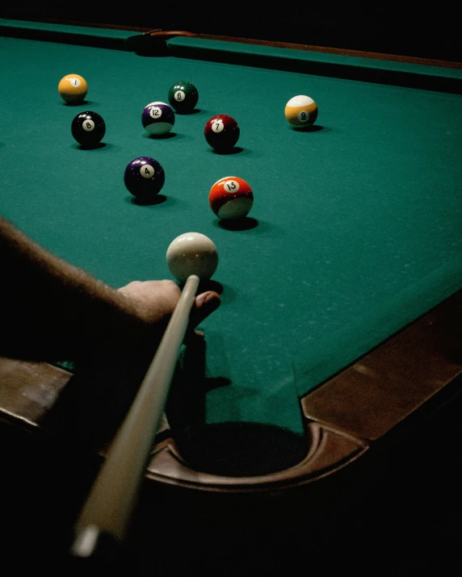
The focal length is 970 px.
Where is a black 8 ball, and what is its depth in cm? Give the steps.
Pixel: (88, 128)
Endpoints: (86, 111), (90, 147)
Size in pixels = √((90 − 86)² + (147 − 111)²) = 36 px
Physical size ≈ 5.9 cm
Distance from the camera = focal length × physical size / size in pixels = 970 × 5.9 / 36 = 159.0 cm
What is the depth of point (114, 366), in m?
0.902
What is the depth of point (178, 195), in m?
1.361
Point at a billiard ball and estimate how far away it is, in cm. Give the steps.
Pixel: (192, 257)
Endpoints: (166, 258), (217, 254)
Size in pixels = √((217 − 166)² + (258 − 254)²) = 51 px
Physical size ≈ 5.6 cm
Distance from the camera = focal length × physical size / size in pixels = 970 × 5.6 / 51 = 106.5 cm
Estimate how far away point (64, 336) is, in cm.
85.8
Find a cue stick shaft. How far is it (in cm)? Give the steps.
Pixel: (134, 439)
Endpoints: (88, 555), (197, 277)
Size in pixels = √((197 − 88)² + (555 − 277)²) = 299 px
Physical size ≈ 19.7 cm
Distance from the camera = focal length × physical size / size in pixels = 970 × 19.7 / 299 = 63.9 cm
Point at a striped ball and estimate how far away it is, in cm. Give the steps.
Pixel: (157, 118)
Endpoints: (143, 111), (173, 125)
Size in pixels = √((173 − 143)² + (125 − 111)²) = 33 px
Physical size ≈ 5.6 cm
Distance from the camera = focal length × physical size / size in pixels = 970 × 5.6 / 33 = 164.6 cm
